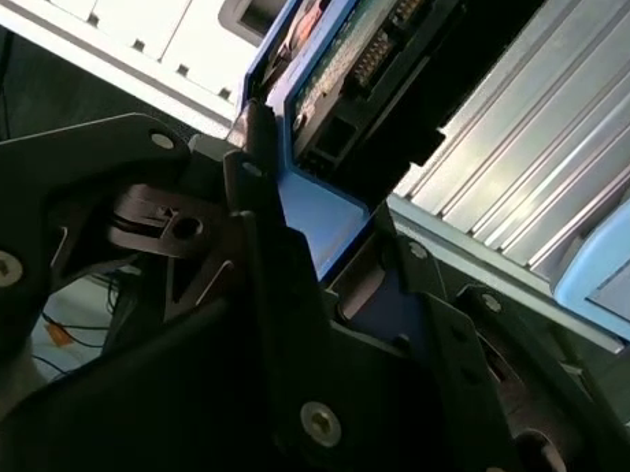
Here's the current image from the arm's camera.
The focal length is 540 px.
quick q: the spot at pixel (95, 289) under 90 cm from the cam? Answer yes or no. No.
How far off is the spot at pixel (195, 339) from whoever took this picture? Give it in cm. 7.8 cm.
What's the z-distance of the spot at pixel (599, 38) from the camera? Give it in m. 0.449 m.
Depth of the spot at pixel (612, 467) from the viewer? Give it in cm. 9.9 cm.
